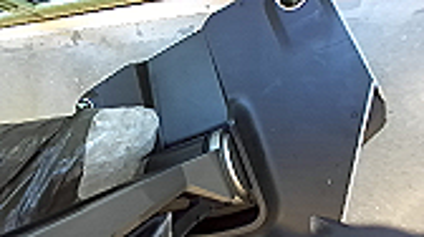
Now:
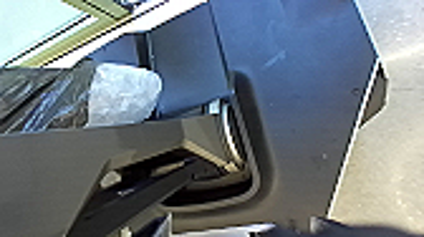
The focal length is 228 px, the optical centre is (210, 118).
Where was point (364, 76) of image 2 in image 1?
[361, 100]
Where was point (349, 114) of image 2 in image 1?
[350, 138]
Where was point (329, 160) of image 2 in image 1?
[333, 185]
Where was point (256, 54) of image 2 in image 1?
[253, 82]
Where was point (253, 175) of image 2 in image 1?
[258, 203]
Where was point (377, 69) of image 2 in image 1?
[372, 93]
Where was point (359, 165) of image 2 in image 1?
[368, 178]
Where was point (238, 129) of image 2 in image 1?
[241, 159]
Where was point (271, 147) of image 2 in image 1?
[275, 175]
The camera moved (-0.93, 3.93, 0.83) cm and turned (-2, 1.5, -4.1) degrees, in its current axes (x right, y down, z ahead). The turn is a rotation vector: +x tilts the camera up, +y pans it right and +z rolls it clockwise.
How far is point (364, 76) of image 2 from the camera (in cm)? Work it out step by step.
In image 1: (361, 100)
Lens distortion: small
Without the rotation = (361, 100) rotated by (2, -1.5, 4.1) degrees = (354, 103)
Shift in y = 103 - 76 = 27 px
Pixels from centre = 103 - 118 = -15 px
Depth = (focal length * move down - pixels from centre * move ahead) / shift = (228 * 3.93 - (-15) * 0.83) / 27 = (896.04 - (-12.45)) / 27 = 908.49 / 27 = 33.6 cm
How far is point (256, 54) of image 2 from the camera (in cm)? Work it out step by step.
In image 1: (253, 82)
Lens distortion: small
Without the rotation = (253, 82) rotated by (2, -1.5, 4.1) degrees = (250, 77)
Shift in y = 77 - 54 = 23 px
Pixels from centre = 77 - 118 = -41 px
Depth = (focal length * move down - pixels from centre * move ahead) / shift = (228 * 3.93 - (-41) * 0.83) / 23 = (896.04 - (-34.03)) / 23 = 930.07 / 23 = 40.4 cm
